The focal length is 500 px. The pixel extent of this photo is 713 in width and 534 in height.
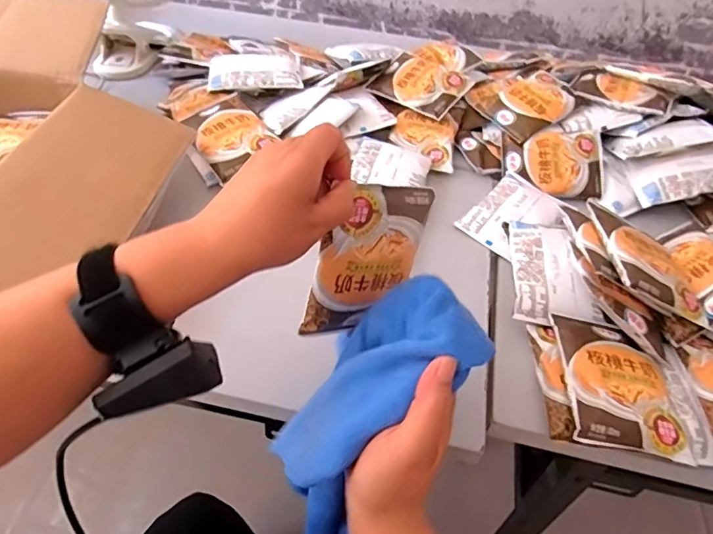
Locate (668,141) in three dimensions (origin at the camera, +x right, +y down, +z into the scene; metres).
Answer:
(0.402, -0.161, 0.649)

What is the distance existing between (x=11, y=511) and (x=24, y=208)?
1.270 m

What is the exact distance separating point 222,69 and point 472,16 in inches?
26.99

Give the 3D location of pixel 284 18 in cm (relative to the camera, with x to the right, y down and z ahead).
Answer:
(-17.3, -59.4, 120.1)

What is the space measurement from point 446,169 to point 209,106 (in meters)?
0.332

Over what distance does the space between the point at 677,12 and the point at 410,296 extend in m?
1.115

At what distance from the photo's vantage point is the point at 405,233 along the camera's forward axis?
40.1 centimetres

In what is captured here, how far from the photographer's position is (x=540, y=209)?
0.613 m

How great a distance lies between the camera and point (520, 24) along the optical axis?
1129 mm

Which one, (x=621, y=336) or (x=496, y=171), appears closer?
(x=621, y=336)

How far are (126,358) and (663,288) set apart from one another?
438 millimetres

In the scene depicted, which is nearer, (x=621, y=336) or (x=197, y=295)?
(x=197, y=295)

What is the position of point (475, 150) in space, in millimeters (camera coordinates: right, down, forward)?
(164, -160, 692)

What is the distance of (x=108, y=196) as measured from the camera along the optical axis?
0.481m

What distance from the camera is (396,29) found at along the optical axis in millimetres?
1190

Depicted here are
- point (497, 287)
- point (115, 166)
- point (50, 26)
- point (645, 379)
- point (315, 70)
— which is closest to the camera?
point (645, 379)

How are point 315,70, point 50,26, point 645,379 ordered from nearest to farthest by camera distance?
1. point 645,379
2. point 50,26
3. point 315,70

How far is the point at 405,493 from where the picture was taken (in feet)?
0.949

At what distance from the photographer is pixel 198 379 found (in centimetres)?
30.6

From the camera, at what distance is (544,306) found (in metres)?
0.491

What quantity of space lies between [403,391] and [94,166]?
1.230 ft

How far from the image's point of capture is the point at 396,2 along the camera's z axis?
44.95 inches

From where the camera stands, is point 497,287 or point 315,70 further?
point 315,70
